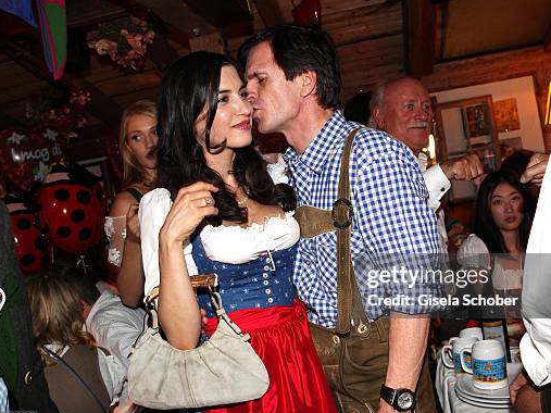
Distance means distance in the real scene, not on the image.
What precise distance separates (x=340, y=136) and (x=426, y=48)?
415 centimetres

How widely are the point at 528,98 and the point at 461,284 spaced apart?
554cm

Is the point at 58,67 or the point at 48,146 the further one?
the point at 48,146

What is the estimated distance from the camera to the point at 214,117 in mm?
1813

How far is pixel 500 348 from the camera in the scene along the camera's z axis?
1790mm

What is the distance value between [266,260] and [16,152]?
13.8 ft

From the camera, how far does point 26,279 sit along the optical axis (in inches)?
121

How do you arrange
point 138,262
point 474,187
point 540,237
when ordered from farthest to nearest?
point 474,187
point 138,262
point 540,237

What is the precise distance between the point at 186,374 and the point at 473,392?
33.9 inches

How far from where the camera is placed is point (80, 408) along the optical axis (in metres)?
2.60

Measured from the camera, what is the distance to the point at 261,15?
4.84 m

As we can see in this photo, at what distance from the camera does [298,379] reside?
5.66 ft

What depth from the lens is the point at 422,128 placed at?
3549mm

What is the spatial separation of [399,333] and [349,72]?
5.13 meters

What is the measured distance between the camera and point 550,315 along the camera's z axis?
1354 millimetres

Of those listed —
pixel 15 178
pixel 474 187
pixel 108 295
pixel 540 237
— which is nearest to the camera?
pixel 540 237

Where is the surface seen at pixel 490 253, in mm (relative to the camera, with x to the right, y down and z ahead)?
(1419, 312, 3897)

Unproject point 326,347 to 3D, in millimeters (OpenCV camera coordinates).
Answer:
(152, 419, 1771)

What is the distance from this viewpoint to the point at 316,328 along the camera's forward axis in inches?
70.8

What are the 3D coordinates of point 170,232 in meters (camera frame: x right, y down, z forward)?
(-0.27, 0.06, 1.52)

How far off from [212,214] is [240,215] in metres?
0.22

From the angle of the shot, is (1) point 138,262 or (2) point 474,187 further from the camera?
(2) point 474,187

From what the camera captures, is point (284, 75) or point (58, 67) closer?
point (284, 75)
